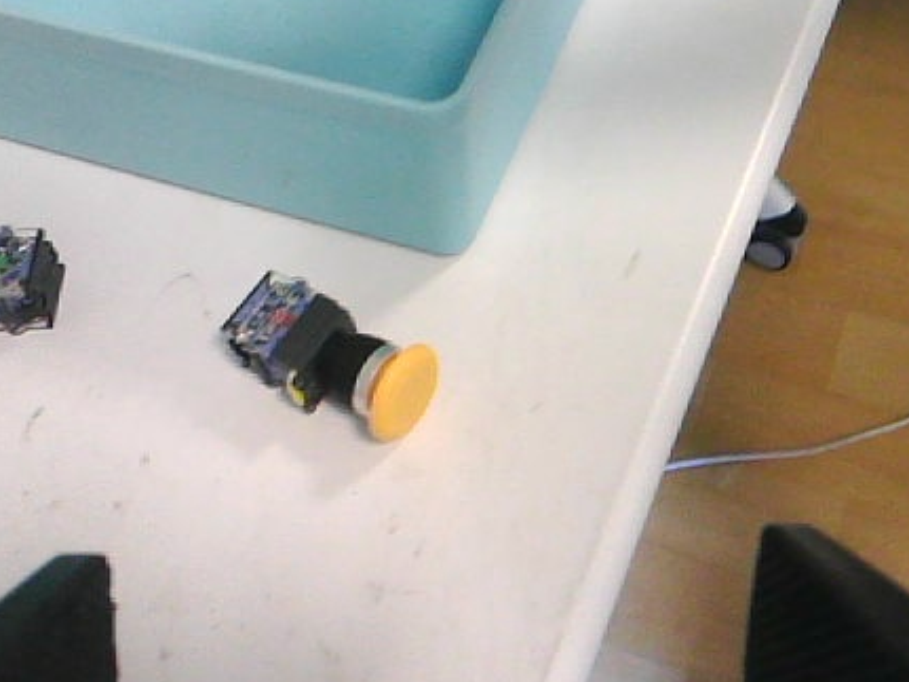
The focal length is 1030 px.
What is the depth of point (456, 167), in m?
0.376
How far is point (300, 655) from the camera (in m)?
0.350
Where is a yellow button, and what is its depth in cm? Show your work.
Position in the image: (405, 381)
Opposite edges: (381, 440), (422, 345)
Size in the image = sqrt((422 - 381)**2 + (440 - 345)**2) = 103 px
Actual size ~ 3.8 cm
Distance from the camera = focal length * actual size / size in the image = 1030 * 3.8 / 103 = 38.0 cm
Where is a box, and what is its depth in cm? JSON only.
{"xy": [313, 30], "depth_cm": 49.8}
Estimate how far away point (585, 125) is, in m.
0.463
